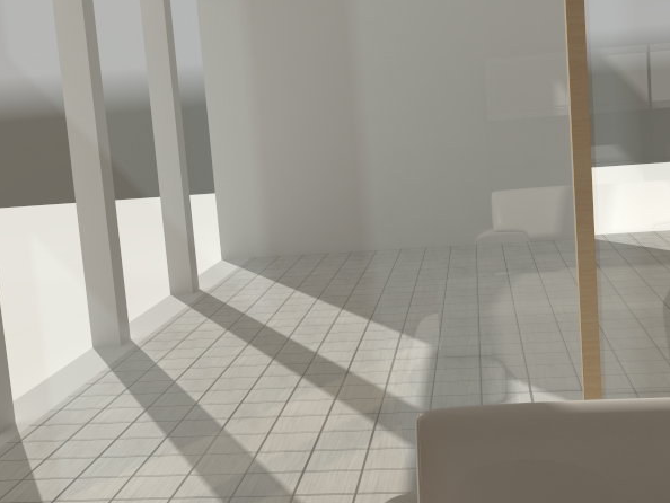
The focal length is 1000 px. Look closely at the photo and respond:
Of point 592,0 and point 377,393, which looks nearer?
point 592,0

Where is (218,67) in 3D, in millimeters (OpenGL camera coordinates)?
(-341, 539, -2917)

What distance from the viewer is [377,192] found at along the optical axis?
2914 mm

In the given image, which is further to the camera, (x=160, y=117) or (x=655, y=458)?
(x=160, y=117)

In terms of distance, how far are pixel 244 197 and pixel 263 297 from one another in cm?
30

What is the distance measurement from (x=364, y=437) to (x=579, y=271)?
31.9 inches

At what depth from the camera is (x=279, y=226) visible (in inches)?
117

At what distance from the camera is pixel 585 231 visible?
282cm

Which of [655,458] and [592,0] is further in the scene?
[592,0]

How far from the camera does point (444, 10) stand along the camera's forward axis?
2.81 m

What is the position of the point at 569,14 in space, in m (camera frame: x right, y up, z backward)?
(0.64, 0.65, -2.74)

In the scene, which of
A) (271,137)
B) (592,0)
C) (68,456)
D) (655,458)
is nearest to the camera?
(655,458)

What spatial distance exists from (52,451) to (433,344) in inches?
49.6

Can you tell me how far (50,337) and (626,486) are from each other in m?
1.85

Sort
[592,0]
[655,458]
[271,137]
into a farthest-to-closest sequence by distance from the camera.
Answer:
1. [271,137]
2. [592,0]
3. [655,458]

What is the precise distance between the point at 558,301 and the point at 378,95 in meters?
0.79

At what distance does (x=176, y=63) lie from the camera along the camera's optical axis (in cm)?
293

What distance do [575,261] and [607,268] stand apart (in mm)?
91

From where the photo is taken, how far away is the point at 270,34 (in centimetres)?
288

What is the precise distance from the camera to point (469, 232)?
2.90 meters

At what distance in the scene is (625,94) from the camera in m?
2.75

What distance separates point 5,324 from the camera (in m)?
3.14

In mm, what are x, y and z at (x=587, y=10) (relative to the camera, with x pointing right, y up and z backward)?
(691, 660, -2733)
